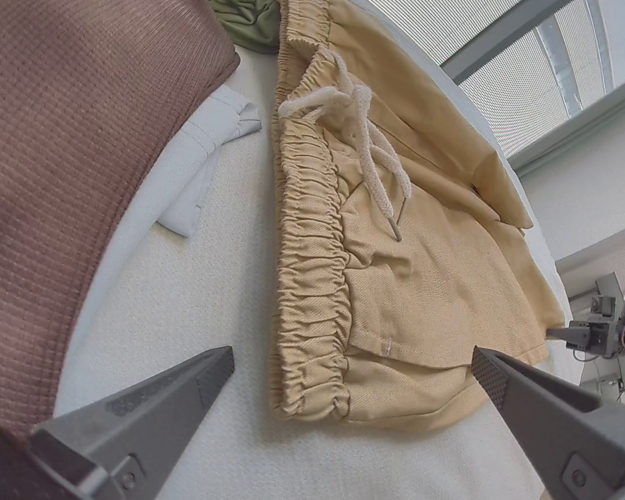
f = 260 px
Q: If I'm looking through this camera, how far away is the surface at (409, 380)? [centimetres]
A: around 10.9 cm
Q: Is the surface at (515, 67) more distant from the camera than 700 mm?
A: yes
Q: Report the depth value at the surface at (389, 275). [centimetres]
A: around 12.8 cm
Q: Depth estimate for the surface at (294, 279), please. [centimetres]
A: around 9.9 cm
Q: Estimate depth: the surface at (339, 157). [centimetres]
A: around 13.6 cm
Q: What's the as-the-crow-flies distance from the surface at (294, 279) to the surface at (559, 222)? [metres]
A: around 2.212 m
